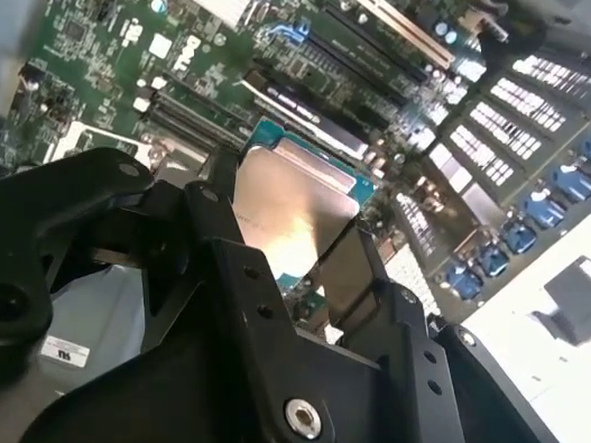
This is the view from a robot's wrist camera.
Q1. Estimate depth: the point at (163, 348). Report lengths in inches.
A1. 2.9 inches

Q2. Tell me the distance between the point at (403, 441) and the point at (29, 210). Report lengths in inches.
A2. 2.9 inches

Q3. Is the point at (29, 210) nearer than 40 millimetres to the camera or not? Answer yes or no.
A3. No

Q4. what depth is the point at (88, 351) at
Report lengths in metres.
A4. 0.312 metres

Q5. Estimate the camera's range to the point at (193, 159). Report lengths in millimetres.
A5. 347 millimetres

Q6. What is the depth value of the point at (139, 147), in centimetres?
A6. 33.0 centimetres

